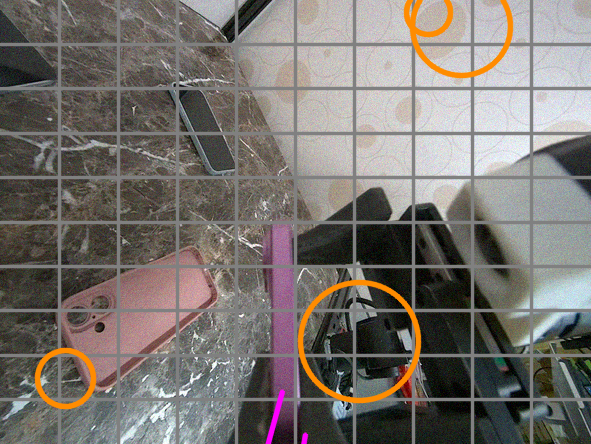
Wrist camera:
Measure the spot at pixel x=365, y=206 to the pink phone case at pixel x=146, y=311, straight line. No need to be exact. 226 mm
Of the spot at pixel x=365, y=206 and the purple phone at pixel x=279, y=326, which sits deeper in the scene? the spot at pixel x=365, y=206
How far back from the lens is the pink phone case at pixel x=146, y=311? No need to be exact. 236 mm
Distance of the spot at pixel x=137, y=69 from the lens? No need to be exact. 343 mm
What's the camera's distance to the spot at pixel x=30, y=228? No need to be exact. 186 mm
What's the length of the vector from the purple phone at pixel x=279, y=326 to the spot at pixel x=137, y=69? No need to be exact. 418 mm
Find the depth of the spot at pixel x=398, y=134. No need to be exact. 642 mm
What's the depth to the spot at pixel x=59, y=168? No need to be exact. 218 mm
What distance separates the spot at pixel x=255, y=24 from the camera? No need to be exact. 690 mm
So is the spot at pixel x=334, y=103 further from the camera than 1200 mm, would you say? no
